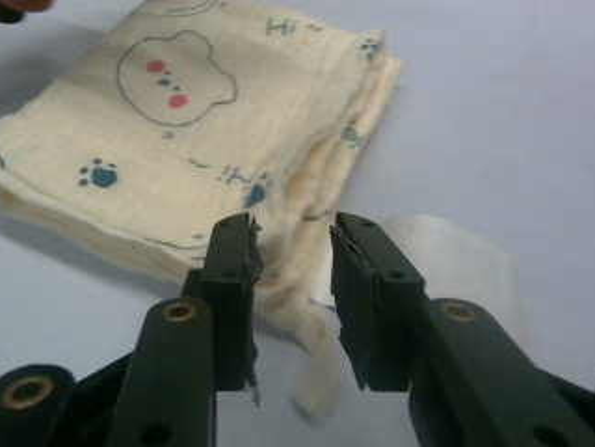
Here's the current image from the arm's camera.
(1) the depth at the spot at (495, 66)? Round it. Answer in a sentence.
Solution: The z-distance from the camera to the spot at (495, 66) is 22 centimeters.
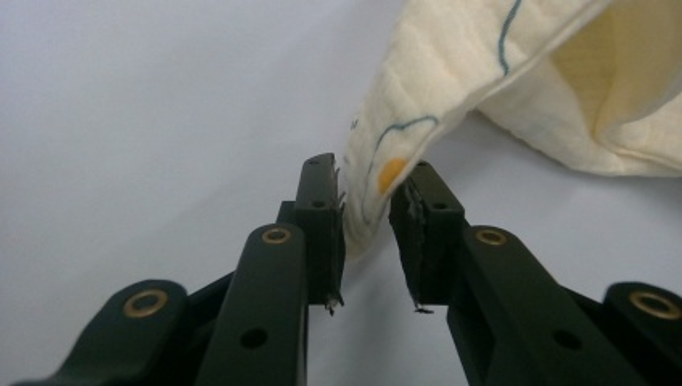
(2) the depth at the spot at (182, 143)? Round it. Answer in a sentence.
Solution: The z-distance from the camera to the spot at (182, 143) is 13 centimeters.
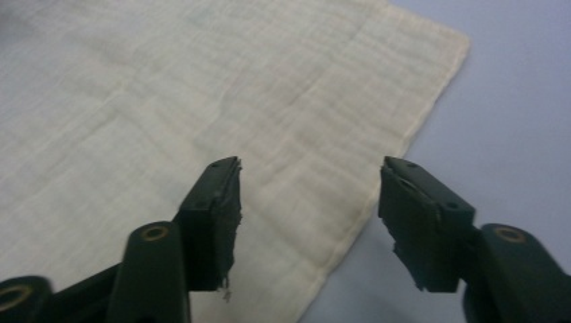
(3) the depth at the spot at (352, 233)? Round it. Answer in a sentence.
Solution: The z-distance from the camera to the spot at (352, 233) is 12 centimeters.
